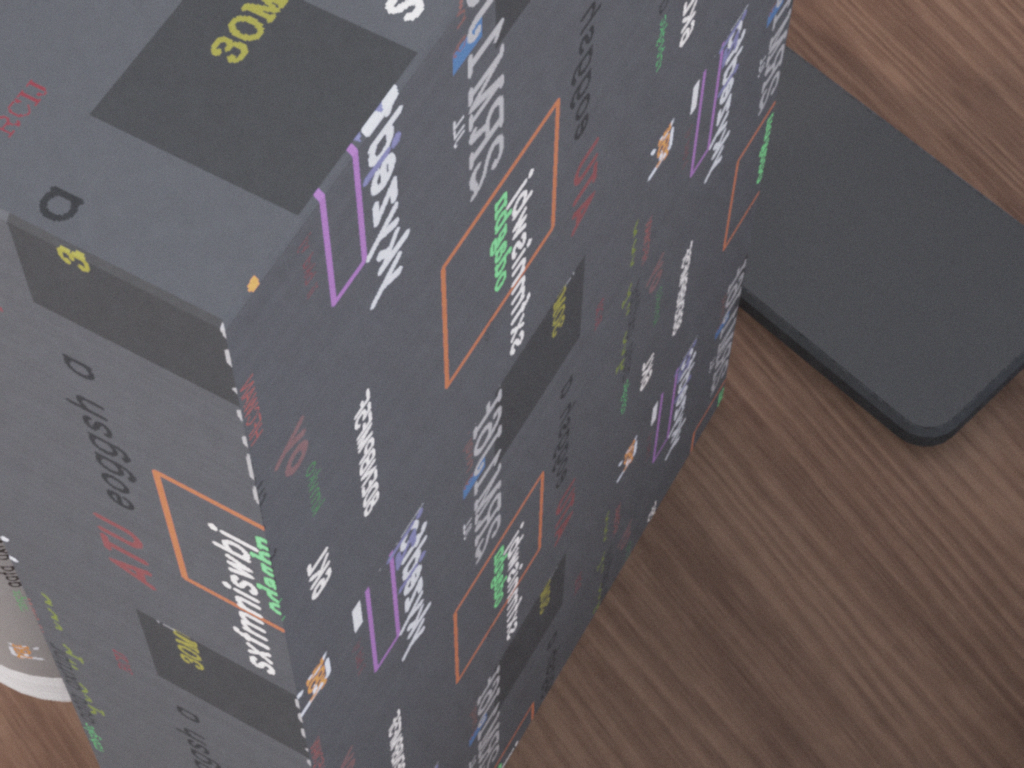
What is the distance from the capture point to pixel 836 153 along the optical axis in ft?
2.037

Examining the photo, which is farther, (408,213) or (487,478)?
(487,478)

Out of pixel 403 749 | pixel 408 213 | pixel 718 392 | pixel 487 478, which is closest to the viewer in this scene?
pixel 408 213

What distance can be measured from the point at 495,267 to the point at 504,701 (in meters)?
0.184

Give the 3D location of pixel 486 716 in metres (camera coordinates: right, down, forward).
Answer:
(-0.006, 0.072, 0.492)

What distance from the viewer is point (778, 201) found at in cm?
61.3

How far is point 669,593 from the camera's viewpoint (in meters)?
0.564

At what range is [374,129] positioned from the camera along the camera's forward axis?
0.879 feet

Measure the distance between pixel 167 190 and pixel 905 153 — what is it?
15.39 inches

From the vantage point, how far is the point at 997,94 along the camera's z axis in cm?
64.2

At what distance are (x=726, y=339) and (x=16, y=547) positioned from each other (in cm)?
23.8

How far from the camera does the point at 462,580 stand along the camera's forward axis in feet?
1.357

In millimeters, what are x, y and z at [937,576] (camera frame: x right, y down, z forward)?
(107, 48, 566)

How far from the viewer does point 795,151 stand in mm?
621

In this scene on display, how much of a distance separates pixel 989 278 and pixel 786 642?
0.118m

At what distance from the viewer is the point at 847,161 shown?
620 millimetres

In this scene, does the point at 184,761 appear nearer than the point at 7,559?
Yes

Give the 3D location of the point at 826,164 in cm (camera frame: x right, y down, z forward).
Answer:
(8.6, -6.0, 61.9)

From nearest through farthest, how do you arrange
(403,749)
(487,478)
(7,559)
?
1. (487,478)
2. (403,749)
3. (7,559)

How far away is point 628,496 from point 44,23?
0.278 meters

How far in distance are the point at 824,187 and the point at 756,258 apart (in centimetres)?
3.0

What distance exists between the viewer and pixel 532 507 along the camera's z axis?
440 mm

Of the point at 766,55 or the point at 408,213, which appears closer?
the point at 408,213
